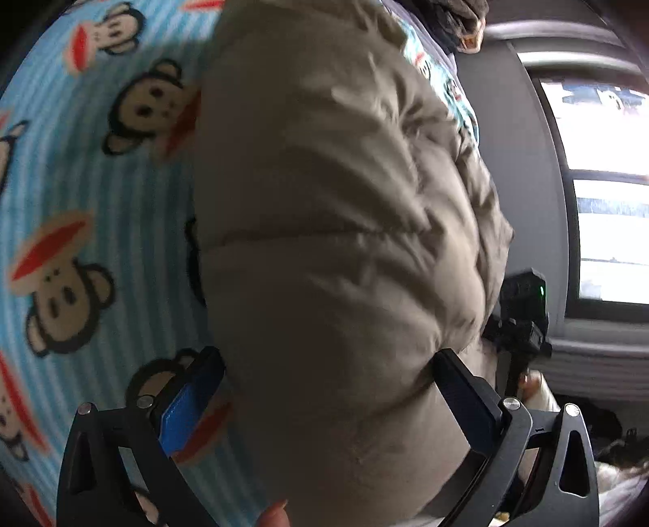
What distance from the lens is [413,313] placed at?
0.089 metres

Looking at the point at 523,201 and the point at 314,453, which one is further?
the point at 523,201

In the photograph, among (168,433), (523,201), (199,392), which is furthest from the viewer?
(523,201)

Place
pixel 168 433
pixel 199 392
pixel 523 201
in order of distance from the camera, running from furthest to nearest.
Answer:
pixel 523 201
pixel 199 392
pixel 168 433

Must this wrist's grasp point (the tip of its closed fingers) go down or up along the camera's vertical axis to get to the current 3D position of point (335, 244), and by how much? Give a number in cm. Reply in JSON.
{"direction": "up", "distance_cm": 4.5}

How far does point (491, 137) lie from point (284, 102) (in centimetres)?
131.4

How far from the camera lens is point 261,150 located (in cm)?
7.0

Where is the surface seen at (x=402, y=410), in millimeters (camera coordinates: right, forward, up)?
(32, 93, -57)

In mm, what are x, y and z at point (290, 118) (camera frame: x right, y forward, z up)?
(-12, 66, 49)

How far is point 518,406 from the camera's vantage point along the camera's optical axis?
60 mm

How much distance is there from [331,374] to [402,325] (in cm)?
3.0

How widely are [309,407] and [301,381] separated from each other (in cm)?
1.3

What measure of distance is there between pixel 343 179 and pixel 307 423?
0.292 ft

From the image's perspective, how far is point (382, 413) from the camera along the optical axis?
9.0cm

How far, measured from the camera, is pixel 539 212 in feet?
2.854

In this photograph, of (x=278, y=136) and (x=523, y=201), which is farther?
(x=523, y=201)

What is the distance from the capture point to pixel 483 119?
2.883 ft

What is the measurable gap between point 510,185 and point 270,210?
130.6 cm

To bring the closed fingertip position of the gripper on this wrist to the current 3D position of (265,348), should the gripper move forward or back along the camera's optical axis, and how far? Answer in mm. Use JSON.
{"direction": "back", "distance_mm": 46}

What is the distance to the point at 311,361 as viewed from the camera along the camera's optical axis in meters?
0.081

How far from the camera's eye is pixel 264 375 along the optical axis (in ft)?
0.286

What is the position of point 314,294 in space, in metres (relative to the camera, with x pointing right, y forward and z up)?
(-0.004, 0.077, -0.005)

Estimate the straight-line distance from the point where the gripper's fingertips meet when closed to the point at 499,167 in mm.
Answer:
1280

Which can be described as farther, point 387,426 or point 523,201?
point 523,201

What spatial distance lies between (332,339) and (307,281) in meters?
0.020

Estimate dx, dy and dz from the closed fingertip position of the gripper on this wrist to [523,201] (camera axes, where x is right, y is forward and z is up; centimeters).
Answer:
(94.1, 77.8, 40.4)

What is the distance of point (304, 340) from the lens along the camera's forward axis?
0.080 meters
